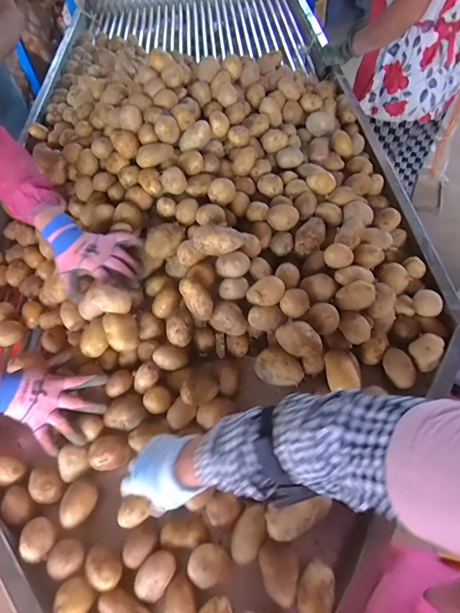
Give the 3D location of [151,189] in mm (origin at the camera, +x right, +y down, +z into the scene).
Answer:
(-161, -240, 753)

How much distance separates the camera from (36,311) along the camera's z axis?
0.734m

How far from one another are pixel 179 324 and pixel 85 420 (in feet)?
0.697

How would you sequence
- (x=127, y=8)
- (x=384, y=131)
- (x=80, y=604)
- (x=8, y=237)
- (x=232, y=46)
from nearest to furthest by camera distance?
(x=80, y=604)
(x=8, y=237)
(x=384, y=131)
(x=232, y=46)
(x=127, y=8)

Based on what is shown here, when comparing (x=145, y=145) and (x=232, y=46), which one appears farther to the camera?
(x=232, y=46)

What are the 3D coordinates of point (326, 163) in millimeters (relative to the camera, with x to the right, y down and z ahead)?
(228, -338, 861)

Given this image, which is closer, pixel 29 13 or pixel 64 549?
pixel 64 549

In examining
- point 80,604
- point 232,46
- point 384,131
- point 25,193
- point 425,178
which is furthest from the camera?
point 425,178

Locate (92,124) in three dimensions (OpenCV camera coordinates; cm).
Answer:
(-32.8, -43.5, 87.5)

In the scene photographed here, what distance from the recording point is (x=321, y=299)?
0.645 meters

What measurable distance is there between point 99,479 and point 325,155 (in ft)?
2.658

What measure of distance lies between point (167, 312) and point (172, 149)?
351 millimetres

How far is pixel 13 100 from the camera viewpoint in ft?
3.804

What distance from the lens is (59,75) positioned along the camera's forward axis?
1.275 m

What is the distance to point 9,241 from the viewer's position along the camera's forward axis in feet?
2.886

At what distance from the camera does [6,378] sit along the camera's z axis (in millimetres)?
570

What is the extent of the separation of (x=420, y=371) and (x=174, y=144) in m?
0.658

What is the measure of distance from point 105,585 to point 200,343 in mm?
367

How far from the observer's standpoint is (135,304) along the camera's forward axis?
68.8 centimetres

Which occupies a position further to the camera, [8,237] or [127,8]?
[127,8]

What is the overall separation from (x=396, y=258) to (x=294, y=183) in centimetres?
26.2

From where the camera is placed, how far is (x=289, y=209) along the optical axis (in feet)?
2.332

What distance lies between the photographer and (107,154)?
0.805 metres
